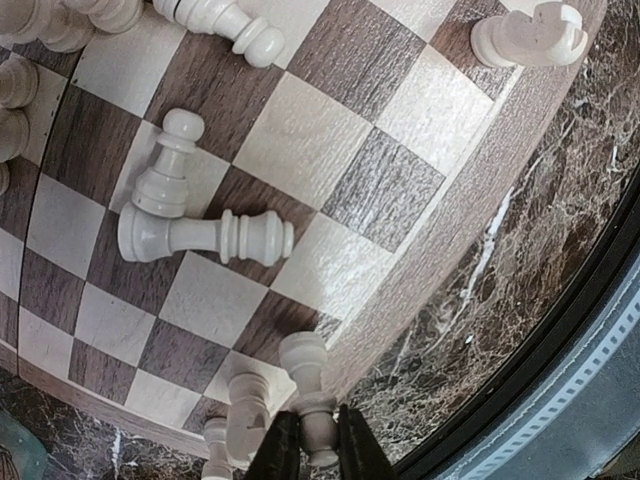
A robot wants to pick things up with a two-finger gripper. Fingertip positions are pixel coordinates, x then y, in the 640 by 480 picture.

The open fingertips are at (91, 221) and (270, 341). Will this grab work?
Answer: No

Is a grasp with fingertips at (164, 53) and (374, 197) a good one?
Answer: No

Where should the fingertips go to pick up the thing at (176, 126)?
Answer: [[121, 120], [320, 259]]

